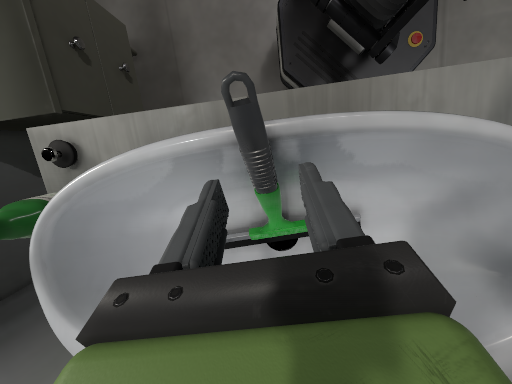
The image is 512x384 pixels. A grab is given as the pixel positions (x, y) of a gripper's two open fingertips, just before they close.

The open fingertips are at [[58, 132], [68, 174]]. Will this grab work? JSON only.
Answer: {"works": true}

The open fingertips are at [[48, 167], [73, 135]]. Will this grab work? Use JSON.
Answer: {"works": true}

